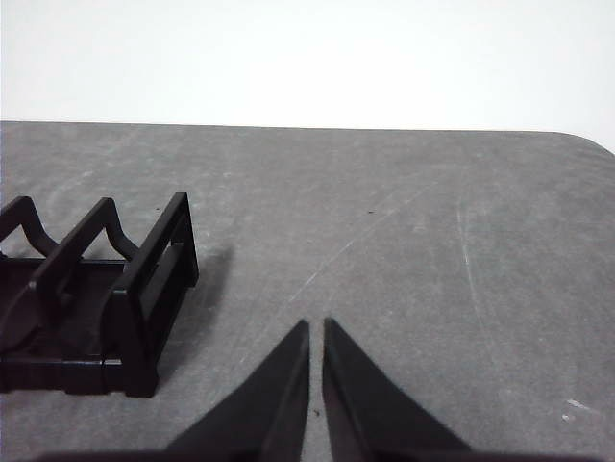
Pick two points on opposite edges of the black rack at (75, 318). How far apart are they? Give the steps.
Actual size ≈ 12.6 cm
Opposite edges: (98, 202), (98, 393)
Size in the image = 393 - 202 = 191 px
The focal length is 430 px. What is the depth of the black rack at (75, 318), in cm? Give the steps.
Distance = focal length · actual size / size in the image = 430 · 12.6 / 191 = 28.4 cm
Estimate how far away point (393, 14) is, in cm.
63.8
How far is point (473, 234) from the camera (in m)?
0.430
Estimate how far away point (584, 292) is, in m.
0.354
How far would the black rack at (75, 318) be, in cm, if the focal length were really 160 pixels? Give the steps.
Distance = focal length · actual size / size in the image = 160 · 12.6 / 191 = 10.6 cm
